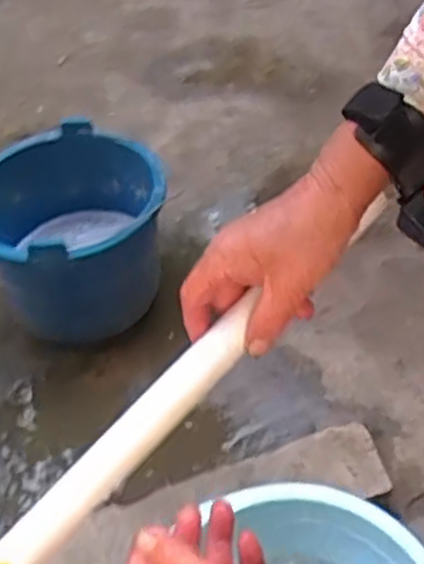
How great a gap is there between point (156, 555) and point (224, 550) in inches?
2.42

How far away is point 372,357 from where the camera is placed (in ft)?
4.352

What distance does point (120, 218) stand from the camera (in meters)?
1.559

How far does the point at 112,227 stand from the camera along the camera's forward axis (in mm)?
1559

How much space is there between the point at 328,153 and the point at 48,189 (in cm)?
111.5

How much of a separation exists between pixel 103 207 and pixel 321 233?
117.2 centimetres

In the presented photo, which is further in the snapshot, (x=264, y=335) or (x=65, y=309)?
(x=65, y=309)

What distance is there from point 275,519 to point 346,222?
0.704 metres

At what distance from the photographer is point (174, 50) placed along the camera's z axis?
7.245 ft

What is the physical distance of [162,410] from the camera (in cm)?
45.2

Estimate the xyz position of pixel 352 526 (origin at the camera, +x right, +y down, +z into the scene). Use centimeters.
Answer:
(18.5, 31.7, 102.4)

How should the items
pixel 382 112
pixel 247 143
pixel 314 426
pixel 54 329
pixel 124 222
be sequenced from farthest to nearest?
pixel 247 143 > pixel 124 222 > pixel 54 329 > pixel 314 426 > pixel 382 112

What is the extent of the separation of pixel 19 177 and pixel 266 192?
60.5 cm

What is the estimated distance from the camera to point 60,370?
4.500 feet

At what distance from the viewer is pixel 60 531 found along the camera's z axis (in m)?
0.444

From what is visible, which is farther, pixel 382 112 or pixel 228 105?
pixel 228 105

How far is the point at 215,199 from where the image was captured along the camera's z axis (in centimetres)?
171.0

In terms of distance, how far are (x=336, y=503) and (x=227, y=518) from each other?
24.12 inches

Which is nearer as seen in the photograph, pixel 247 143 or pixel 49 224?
pixel 49 224

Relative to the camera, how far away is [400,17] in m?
2.289

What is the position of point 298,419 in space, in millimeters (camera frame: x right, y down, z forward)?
(143, 221, 1258)

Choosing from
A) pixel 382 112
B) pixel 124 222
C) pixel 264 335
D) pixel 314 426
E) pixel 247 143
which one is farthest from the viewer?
pixel 247 143

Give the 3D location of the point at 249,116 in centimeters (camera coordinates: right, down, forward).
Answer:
(9.8, -43.4, 190.1)
